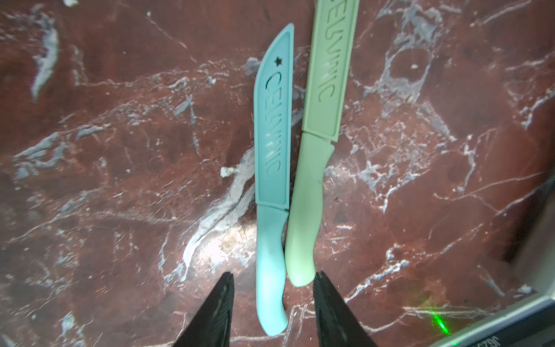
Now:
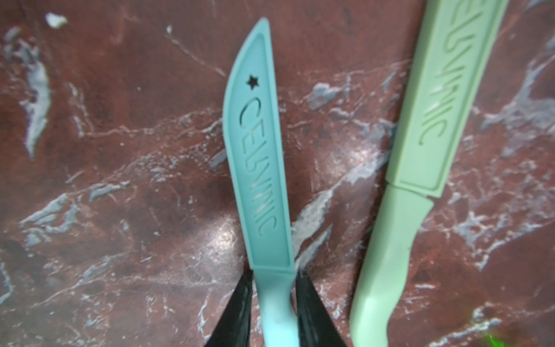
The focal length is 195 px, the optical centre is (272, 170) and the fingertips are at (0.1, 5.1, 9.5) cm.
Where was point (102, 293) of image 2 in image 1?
[75, 229]
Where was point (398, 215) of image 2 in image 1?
[310, 155]
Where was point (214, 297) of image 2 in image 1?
[174, 234]
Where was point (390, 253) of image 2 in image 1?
[305, 183]
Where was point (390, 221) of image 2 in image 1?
[305, 159]
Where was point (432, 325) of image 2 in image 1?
[356, 266]
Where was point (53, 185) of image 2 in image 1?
[48, 124]
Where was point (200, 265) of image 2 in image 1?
[163, 202]
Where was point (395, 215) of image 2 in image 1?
[307, 154]
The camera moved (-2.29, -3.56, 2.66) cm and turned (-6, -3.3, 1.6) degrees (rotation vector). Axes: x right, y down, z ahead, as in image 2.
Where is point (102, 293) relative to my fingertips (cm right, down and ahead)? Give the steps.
In image 1: (75, 229)
Lens distortion: small
With the camera's turn undone = (75, 229) rotated by (6, 3.3, -1.6) degrees = (102, 210)
Parallax in y = 210 − 293 = -83 px
Pixels from centre = 210 − 170 = 40 px
Depth = (focal length × move down − pixels from centre × move ahead) / parallax = (195 × (-3.56) − 40 × 2.66) / (-83) = (-694.2 − 106.4) / (-83) = -800.6 / (-83) = 9.6 cm
Right of the camera ≈ -8.4 cm
Down from the camera ≈ 5.7 cm
Offset = (right, down, depth) − fingertips = (-8.4, 5.7, 9.6) − (0.1, 5.1, 9.5) = (-8.5, 0.6, 0.1) cm
Is that point where the fingertips would close? no
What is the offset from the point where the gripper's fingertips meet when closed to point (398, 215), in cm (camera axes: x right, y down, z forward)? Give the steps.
In image 1: (310, 155)
Lens distortion: small
With the camera's turn undone = (310, 155) rotated by (6, 3.3, -1.6) degrees = (322, 133)
Parallax in y = 133 − 215 = -82 px
Pixels from centre = 133 − 170 = -37 px
Depth = (focal length × move down − pixels from centre × move ahead) / parallax = (195 × (-3.56) − (-37) × 2.66) / (-82) = (-694.2 − (-98.42)) / (-82) = -595.78 / (-82) = 7.3 cm
Right of the camera = (x − centre x) × depth / focal length = (398 − 272) × 7.3 / 195 = 4.7 cm
Down from the camera = (y − centre y) × depth / focal length = (215 − 170) × 7.3 / 195 = 1.7 cm
Offset = (right, down, depth) − fingertips = (4.7, 1.7, 7.3) − (0.1, 5.1, 9.5) = (4.6, -3.4, -2.2) cm
Is that point where the fingertips would close? no
